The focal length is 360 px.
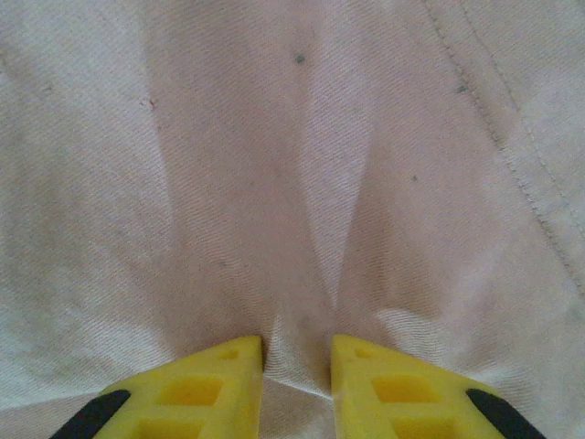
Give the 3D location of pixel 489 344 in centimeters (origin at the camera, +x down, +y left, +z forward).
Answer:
(3.5, -5.3, 9.7)

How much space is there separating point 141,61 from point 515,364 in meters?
0.125

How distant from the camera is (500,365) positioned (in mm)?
98

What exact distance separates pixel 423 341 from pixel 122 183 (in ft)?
0.294

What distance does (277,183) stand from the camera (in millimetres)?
89

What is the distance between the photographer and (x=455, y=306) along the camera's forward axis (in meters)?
0.095

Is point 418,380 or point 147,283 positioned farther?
point 147,283

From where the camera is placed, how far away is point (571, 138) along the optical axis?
0.277ft

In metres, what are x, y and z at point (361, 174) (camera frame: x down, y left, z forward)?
(-0.010, -0.016, 0.088)

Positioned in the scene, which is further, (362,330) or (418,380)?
(362,330)

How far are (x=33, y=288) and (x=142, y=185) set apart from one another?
42 millimetres

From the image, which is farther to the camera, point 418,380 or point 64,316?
point 64,316

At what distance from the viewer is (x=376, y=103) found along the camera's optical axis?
0.084 meters

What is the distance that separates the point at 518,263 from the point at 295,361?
63 mm

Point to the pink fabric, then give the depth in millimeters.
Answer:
(275, 165), 88 millimeters

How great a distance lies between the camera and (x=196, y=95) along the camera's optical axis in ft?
0.277

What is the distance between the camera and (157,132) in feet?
0.284

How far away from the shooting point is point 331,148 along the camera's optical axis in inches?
3.40
